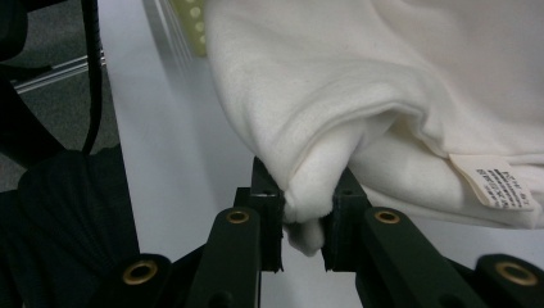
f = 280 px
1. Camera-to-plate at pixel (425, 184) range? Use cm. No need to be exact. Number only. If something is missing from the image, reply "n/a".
n/a
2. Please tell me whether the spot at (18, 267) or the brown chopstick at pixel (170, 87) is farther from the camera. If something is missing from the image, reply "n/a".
n/a
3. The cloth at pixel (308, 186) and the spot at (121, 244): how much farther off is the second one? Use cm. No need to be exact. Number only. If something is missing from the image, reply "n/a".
21
